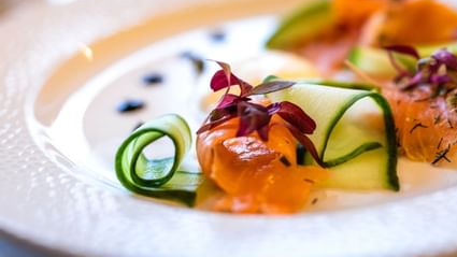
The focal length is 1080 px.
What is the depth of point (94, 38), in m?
0.522
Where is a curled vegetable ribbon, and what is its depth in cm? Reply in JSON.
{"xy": [155, 169], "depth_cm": 39.6}
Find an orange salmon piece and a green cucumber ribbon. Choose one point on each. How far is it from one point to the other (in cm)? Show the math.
Orange salmon piece: at (256, 170), depth ≈ 38.4 cm
Green cucumber ribbon: at (350, 133), depth ≈ 40.8 cm
Gap across the image ≈ 3.6 cm
Depth gap = 40.8 − 38.4 = 2.4 cm
Total distance = √(gap across the image² + depth gap²) = √(3.6² + 2.4²) = 4.3 cm
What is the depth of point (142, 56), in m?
0.518
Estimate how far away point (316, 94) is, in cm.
40.2
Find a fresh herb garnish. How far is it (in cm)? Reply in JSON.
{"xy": [256, 110], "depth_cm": 38.2}
